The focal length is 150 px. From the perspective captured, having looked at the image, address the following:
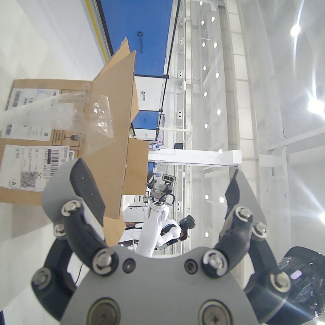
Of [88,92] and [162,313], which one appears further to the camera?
[88,92]

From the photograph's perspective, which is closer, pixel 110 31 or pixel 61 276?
pixel 61 276

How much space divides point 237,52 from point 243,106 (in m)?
1.996

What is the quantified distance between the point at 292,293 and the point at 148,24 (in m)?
2.905

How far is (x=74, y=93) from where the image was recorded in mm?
265

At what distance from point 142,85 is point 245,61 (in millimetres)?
4333

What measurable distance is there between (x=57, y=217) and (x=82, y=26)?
7.928 feet

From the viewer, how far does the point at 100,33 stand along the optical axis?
2070mm

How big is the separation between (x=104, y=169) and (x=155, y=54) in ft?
9.701

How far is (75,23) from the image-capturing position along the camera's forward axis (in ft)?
4.814

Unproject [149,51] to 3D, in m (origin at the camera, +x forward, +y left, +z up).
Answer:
(2.428, 0.219, 1.883)

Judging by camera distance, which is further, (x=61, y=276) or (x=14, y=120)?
(x=14, y=120)

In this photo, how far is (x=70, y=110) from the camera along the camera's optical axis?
26.0cm

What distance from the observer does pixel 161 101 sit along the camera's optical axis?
3806mm

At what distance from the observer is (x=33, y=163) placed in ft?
0.788

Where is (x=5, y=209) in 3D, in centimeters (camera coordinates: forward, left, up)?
(26.3, 30.6, -9.0)

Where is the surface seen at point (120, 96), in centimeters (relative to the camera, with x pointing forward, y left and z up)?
(21.1, 6.1, 9.6)

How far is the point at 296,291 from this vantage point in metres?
0.368

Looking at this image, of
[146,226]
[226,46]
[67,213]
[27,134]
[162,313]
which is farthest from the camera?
[226,46]

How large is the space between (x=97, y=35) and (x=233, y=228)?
2.859 metres

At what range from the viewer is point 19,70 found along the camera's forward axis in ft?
0.883

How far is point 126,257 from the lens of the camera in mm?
59

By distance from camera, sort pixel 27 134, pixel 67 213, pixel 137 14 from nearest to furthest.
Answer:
pixel 67 213 → pixel 27 134 → pixel 137 14
